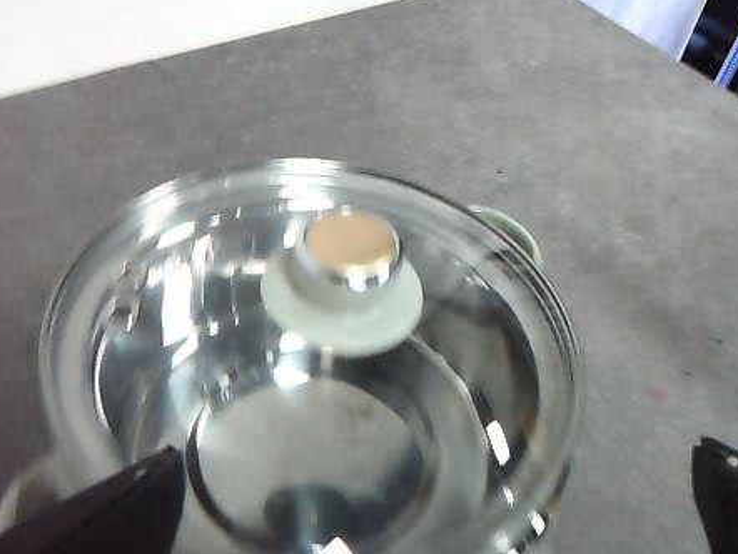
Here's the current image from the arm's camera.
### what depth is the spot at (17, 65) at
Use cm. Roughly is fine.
roughly 66 cm

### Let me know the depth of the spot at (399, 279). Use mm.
roughly 331 mm

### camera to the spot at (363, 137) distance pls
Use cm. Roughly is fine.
roughly 70 cm

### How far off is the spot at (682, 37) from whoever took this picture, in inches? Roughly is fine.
roughly 62 in

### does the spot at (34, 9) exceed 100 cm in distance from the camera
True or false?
false

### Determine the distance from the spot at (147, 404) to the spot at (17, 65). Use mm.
roughly 416 mm

